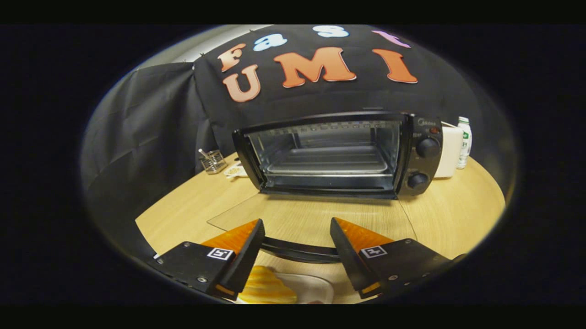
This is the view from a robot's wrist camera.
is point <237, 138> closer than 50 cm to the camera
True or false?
True
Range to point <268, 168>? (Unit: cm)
32.8 cm
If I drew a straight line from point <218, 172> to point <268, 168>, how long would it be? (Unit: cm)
44.9 cm
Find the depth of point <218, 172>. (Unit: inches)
25.4 in
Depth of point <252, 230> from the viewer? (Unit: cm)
11.9 cm
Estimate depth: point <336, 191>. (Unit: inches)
10.4 in
